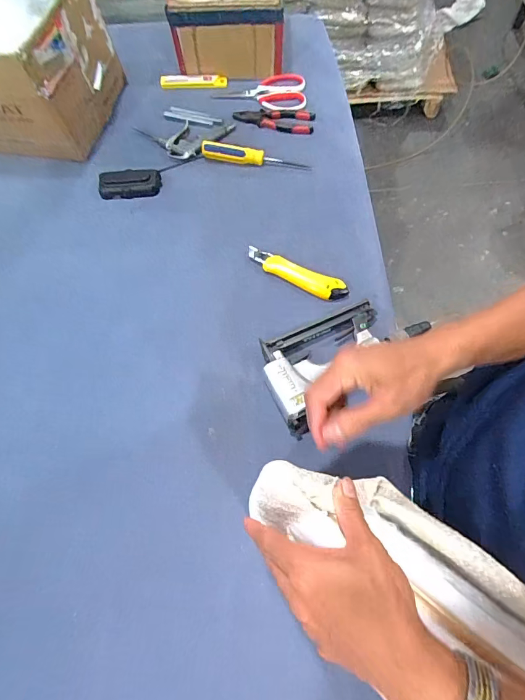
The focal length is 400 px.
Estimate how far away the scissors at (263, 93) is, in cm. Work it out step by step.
Edges: (213, 96), (306, 96)
True size across the line of sight ≈ 18.5 cm
Size in pixels = 306 - 213 = 93 px
Distance = focal length × true size / size in pixels = 400 × 18.5 / 93 = 79.6 cm
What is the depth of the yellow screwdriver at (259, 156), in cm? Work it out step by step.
Edges: (200, 149), (309, 167)
True size across the line of sight ≈ 20.2 cm
Size in pixels = √((309 - 200)² + (167 - 149)²) = 110 px
Distance = focal length × true size / size in pixels = 400 × 20.2 / 110 = 73.5 cm
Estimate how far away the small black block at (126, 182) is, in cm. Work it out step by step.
Edges: (98, 185), (162, 183)
True size across the line of sight ≈ 11.4 cm
Size in pixels = √((162 - 98)² + (185 - 183)²) = 64 px
Distance = focal length × true size / size in pixels = 400 × 11.4 / 64 = 71.2 cm
